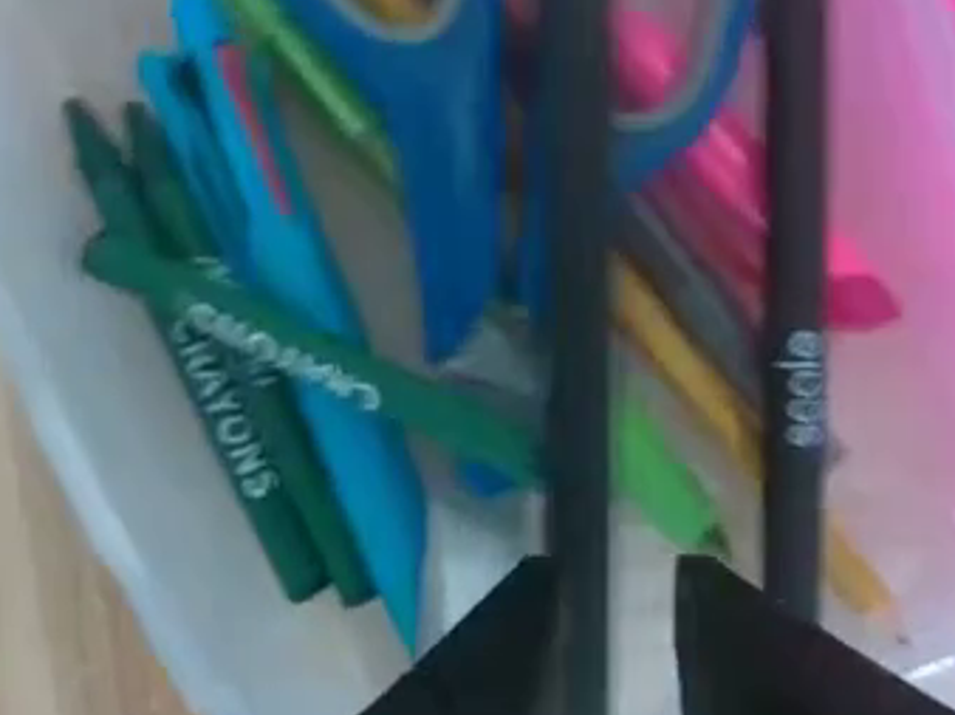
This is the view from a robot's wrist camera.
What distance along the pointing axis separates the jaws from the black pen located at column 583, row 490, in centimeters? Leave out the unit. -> 2.7
